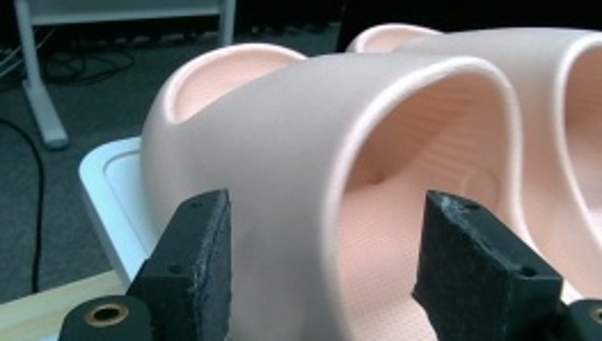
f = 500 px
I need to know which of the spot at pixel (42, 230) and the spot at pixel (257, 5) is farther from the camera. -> The spot at pixel (257, 5), I'd say.
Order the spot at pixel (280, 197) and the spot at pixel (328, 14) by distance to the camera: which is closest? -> That would be the spot at pixel (280, 197).
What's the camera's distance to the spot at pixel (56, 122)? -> It's about 5.2 ft away.
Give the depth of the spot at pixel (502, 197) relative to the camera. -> I'd estimate 0.5 ft.
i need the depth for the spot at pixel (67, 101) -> The camera is 5.8 ft from the spot at pixel (67, 101).
